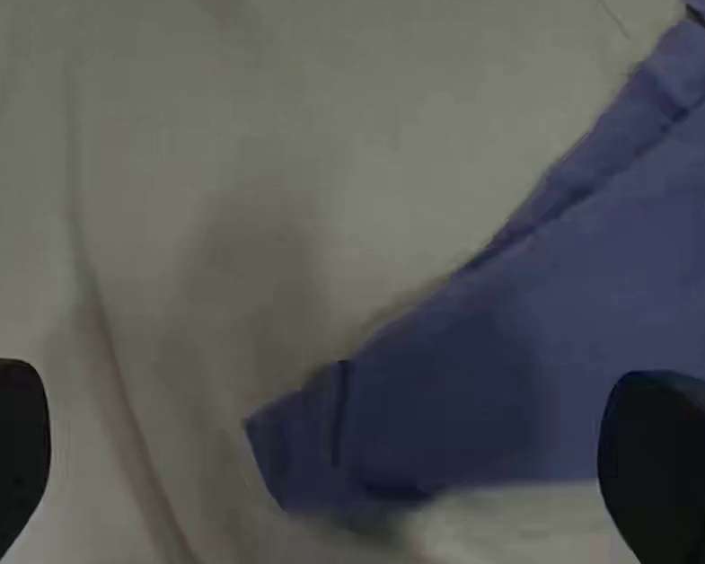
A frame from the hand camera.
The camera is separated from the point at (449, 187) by 21.6 cm.
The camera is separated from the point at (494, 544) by 15.7 cm.
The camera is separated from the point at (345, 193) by 20.4 cm.
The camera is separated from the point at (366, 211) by 20.3 cm.
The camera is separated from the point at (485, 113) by 24.0 cm.
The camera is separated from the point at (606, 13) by 31.9 cm.
